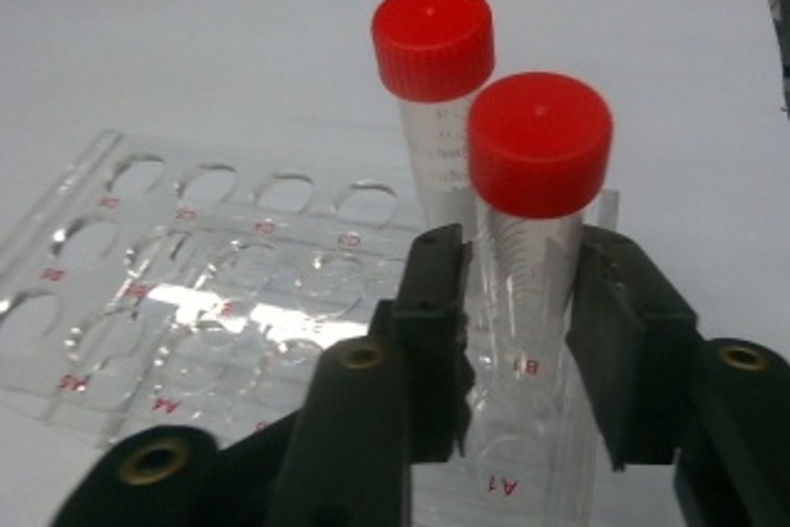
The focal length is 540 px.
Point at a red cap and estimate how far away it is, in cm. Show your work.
Position in the image: (433, 21)
Endpoints: (373, 42), (490, 42)
Size in pixels = 490 − 373 = 117 px
Real size ≈ 1.9 cm
Depth = focal length × real size ÷ size in pixels = 540 × 1.9 ÷ 117 = 8.8 cm
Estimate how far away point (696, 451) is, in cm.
7.0
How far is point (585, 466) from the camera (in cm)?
16.5
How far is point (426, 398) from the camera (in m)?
0.078
